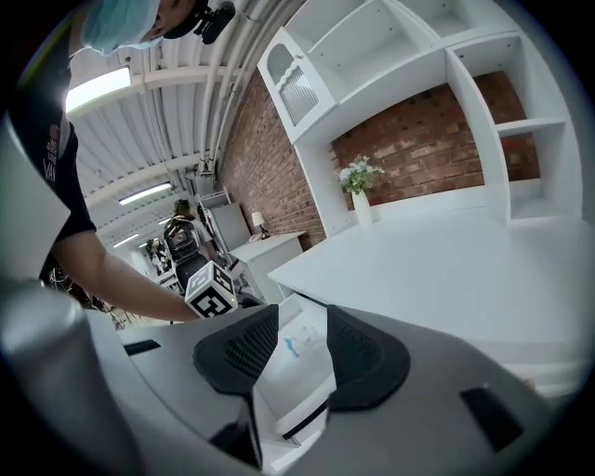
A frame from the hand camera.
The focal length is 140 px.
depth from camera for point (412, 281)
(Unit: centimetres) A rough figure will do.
22
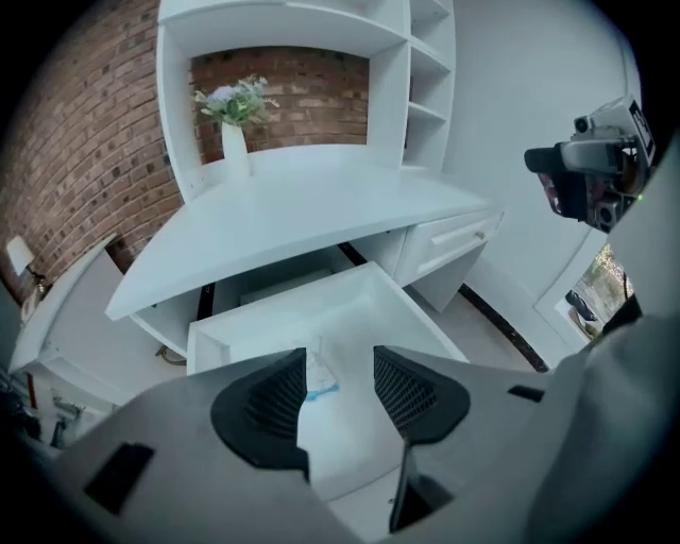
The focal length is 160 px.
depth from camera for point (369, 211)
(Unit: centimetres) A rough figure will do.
20
